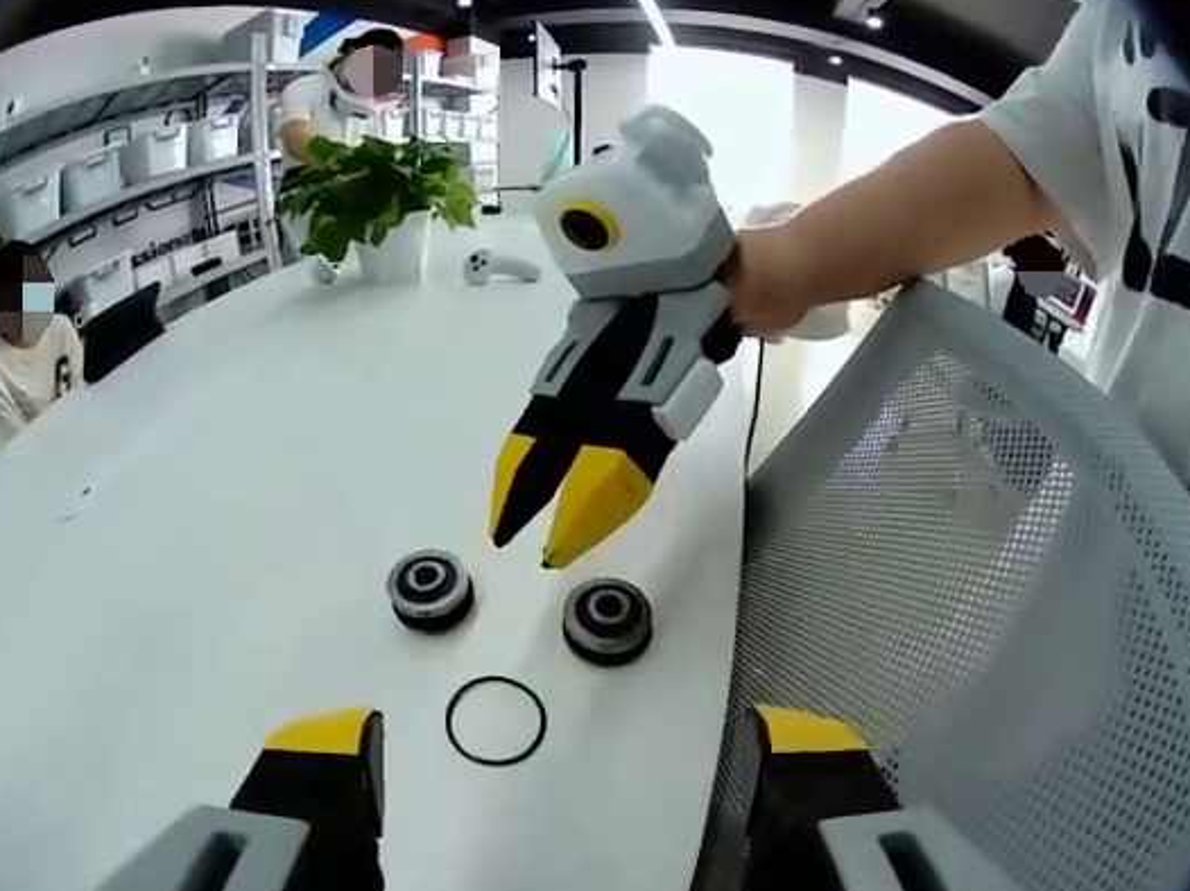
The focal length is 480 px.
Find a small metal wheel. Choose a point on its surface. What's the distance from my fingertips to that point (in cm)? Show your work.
Where the fingertips would meet: at (597, 723), depth ≈ 11.6 cm
Small metal wheel: at (607, 613), depth ≈ 21.7 cm
Forward = object depth − fingertip depth = 21.7 − 11.6 = 10.1 cm
Right of the fingertips ≈ 0.7 cm
Down from the fingertips ≈ -0.6 cm
Total distance = √(forward² + right² + down²) = √(10.1² + 0.7² + (-0.6)²) = 10.1 cm
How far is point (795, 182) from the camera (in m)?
3.85
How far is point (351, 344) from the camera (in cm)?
52.2
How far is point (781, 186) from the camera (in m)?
3.91
